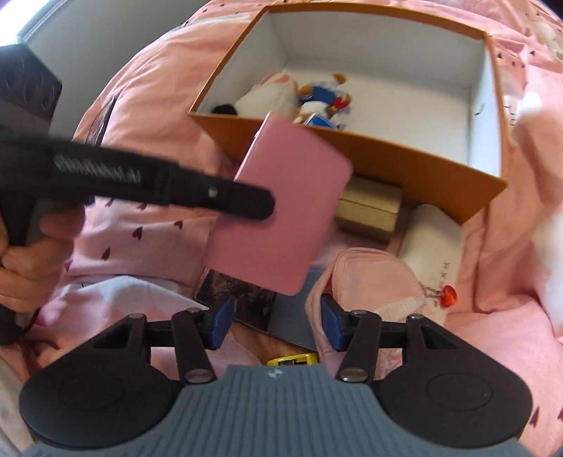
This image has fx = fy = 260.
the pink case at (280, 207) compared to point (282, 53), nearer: The pink case at (280, 207)
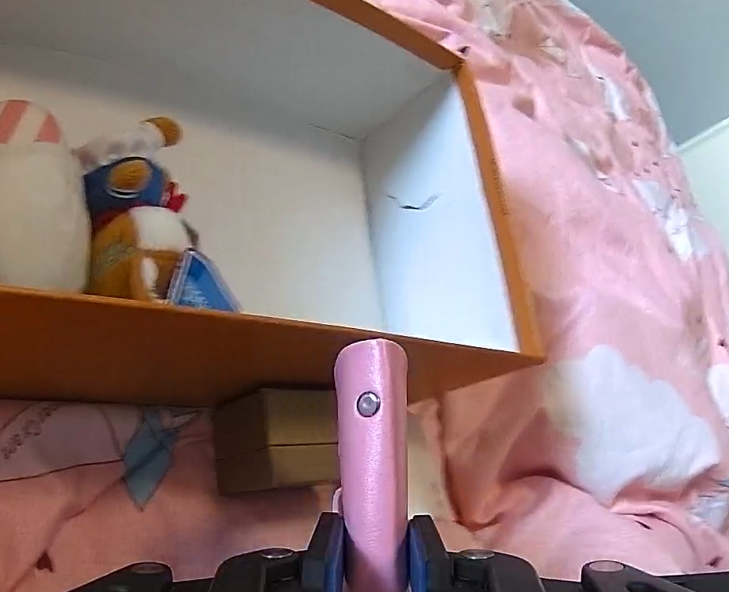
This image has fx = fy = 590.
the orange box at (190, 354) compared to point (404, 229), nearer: The orange box at (190, 354)
